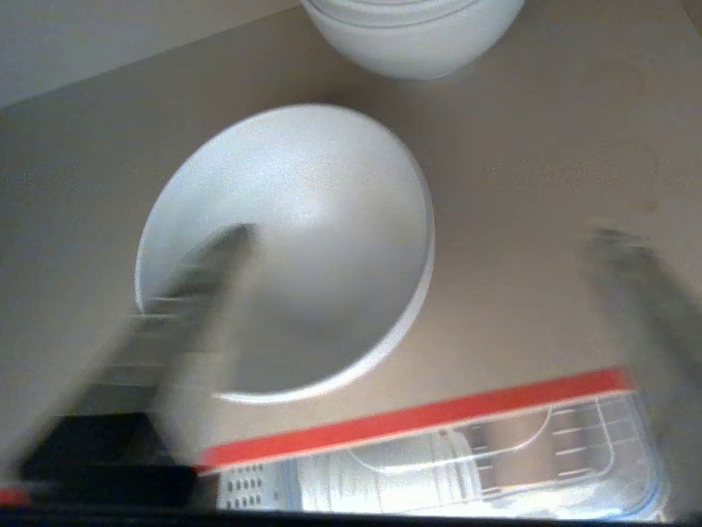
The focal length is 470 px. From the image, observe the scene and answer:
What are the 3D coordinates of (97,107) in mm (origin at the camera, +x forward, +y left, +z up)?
(338, 174, 108)

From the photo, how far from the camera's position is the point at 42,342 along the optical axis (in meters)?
0.283

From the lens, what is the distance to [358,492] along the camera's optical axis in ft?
1.288

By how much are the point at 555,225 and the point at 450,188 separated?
5.6 cm

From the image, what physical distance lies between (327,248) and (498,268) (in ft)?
0.274

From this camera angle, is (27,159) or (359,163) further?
(27,159)

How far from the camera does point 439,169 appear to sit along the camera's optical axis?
25.0 cm

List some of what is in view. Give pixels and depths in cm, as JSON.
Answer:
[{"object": "bowl", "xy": [297, 241], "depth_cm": 23.6}, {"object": "red-edged shelf", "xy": [574, 184], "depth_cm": 22.4}]

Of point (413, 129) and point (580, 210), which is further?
point (413, 129)

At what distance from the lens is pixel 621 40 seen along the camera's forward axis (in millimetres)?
243

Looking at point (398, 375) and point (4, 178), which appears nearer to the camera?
point (398, 375)

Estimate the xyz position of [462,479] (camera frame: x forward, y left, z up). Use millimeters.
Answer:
(378, -92, -177)

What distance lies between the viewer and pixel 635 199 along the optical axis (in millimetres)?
211

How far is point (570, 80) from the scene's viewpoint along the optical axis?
9.61 inches

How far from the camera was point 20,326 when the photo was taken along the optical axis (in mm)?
292

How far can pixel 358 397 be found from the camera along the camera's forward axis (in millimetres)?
219

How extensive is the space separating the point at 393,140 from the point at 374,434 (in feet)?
0.413

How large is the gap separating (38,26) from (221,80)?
0.113 meters
